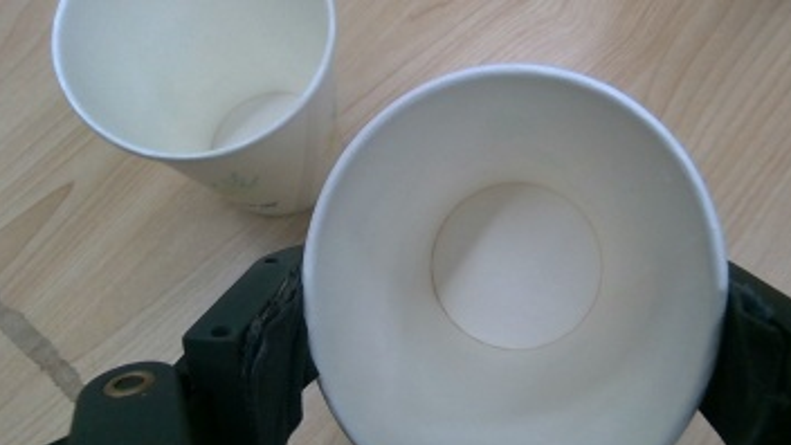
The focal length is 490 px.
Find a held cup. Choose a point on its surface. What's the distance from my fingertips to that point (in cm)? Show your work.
Where the fingertips would meet: pixel (481, 278), depth ≈ 11.2 cm
Held cup: pixel (513, 293), depth ≈ 12.9 cm
Forward = object depth − fingertip depth = 12.9 − 11.2 = 1.7 cm
Right of the fingertips ≈ 1.0 cm
Down from the fingertips ≈ 0.4 cm
Straight-line distance = √(forward² + right² + down²) = √(1.7² + 1.0² + 0.4²) = 2.0 cm
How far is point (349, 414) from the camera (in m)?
0.08
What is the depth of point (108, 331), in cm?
18.9
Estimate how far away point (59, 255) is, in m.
0.19
